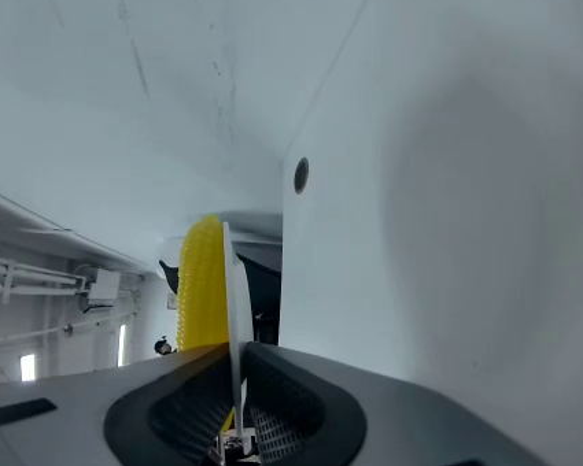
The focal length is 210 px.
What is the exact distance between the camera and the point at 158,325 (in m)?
4.231

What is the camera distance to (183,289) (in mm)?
119

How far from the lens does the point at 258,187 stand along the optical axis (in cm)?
66.8

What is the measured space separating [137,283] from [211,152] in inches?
227.21

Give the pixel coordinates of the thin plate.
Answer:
[231, 292]

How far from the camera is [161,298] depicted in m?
4.522

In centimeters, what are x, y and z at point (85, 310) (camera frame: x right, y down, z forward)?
(-324.9, 126.5, 217.2)

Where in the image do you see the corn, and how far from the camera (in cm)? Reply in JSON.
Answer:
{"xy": [200, 283], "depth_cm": 11.8}

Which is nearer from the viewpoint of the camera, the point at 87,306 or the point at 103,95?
the point at 103,95

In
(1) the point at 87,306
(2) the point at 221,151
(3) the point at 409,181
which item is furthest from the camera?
(1) the point at 87,306

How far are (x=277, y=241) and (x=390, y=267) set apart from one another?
1.191m

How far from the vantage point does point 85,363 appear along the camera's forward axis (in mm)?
2443

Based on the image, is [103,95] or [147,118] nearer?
[103,95]

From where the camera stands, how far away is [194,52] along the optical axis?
23.9 centimetres

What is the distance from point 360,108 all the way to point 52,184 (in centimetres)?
105.6

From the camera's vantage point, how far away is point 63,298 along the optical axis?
1.956 m

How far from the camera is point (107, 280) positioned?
270.5 cm

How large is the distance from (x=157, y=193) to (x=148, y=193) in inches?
1.37

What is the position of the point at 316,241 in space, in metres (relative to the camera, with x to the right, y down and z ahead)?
(0.038, 0.013, 0.321)
